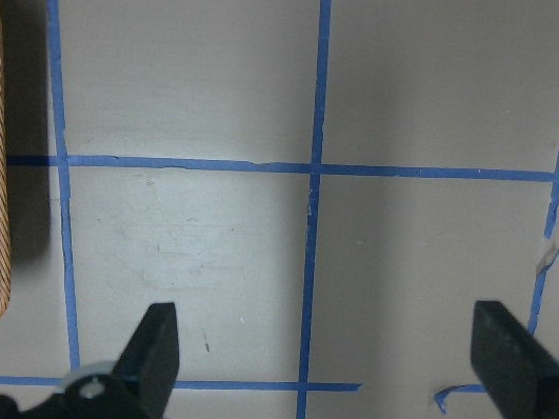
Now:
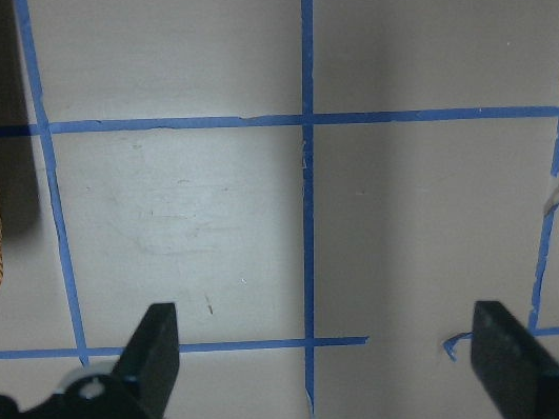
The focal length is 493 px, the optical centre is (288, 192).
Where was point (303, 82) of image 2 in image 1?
[314, 134]
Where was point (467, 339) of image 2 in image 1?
[458, 392]
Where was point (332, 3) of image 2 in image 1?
[345, 63]
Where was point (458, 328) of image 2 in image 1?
[450, 381]
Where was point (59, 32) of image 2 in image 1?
[87, 71]
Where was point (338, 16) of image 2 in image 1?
[350, 75]
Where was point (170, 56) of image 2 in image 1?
[189, 101]
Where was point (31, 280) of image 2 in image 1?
[33, 307]
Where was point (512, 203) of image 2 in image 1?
[506, 261]
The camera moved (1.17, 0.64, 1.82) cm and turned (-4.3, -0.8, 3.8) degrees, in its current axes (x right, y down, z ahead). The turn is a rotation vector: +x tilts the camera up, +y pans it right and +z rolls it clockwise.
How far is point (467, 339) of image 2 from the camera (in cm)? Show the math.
In image 1: (458, 392)
Lens distortion: small
With the camera's turn undone = (458, 392) rotated by (4.3, 0.8, -3.8) degrees = (473, 339)
Shift in x = 473 - 467 = 6 px, too small to triangulate
Depth by eye ~ 52.4 cm
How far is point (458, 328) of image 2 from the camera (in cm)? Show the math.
In image 1: (450, 381)
Lens distortion: small
With the camera's turn undone = (450, 381) rotated by (4.3, 0.8, -3.8) degrees = (464, 329)
Shift in x = 464 - 458 = 6 px, too small to triangulate
Depth by eye ~ 52.0 cm
